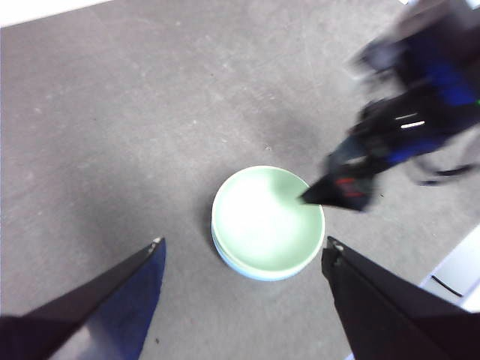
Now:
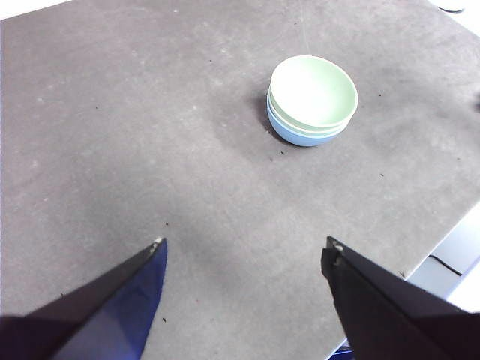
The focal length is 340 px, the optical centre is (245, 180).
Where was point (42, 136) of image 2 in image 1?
[38, 147]
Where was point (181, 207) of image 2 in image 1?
[178, 224]
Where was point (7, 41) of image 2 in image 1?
[6, 49]
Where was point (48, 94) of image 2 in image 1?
[46, 105]
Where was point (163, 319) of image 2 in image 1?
[157, 341]
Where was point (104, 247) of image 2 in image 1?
[98, 264]
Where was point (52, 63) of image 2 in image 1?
[52, 73]
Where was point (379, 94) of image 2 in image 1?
hidden
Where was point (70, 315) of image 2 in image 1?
on the gripper
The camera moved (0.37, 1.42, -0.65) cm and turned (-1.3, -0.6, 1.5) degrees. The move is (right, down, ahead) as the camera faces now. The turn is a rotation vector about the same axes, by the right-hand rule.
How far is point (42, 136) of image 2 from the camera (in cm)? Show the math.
Match in image 1: (38, 147)
Lens distortion: small
With the camera's turn undone = (38, 147) rotated by (1.3, 0.6, -1.5) degrees = (41, 145)
Shift in y = 145 - 136 = 9 px, too small to triangulate
Depth ~ 51.7 cm
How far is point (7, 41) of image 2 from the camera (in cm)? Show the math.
Match in image 1: (6, 49)
Lens distortion: small
With the camera's turn undone = (6, 49) rotated by (1.3, 0.6, -1.5) degrees = (6, 47)
Shift in y = 47 - 41 = 6 px, too small to triangulate
Depth ~ 61.0 cm
